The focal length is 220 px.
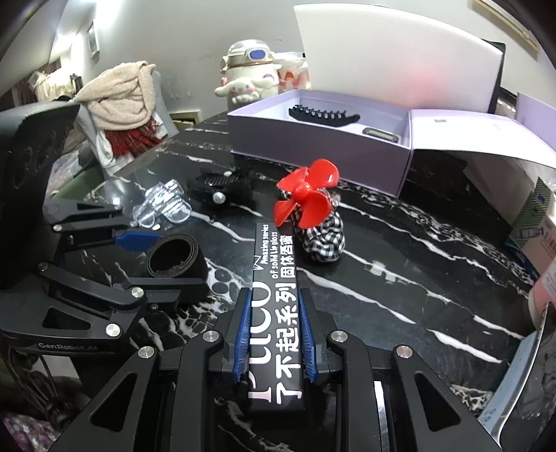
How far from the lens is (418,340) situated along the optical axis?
0.104 m

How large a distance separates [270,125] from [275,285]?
186 millimetres

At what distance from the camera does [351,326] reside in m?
0.118

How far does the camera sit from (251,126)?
24.3 centimetres

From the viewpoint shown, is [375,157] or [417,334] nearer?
[417,334]

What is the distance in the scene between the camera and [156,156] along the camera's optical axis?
0.317 meters

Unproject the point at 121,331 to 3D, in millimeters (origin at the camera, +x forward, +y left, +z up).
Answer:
(69, 69, -46)

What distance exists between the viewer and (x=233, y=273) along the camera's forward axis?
0.150 meters

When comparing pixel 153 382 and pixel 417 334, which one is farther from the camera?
pixel 417 334

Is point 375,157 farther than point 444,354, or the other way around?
point 375,157

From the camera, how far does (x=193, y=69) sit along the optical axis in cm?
73.0

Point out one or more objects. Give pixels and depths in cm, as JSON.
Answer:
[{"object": "long black lip-gloss box", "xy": [276, 314], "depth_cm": 10.2}]

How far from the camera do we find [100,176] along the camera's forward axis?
707 mm

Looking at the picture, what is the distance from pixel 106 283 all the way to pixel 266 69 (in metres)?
0.369

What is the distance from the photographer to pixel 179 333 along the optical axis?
4.61 inches

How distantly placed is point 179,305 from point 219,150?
23.7cm

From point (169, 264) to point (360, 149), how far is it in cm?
19.8

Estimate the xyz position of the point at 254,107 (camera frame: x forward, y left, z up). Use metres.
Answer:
(0.288, 0.034, 0.177)
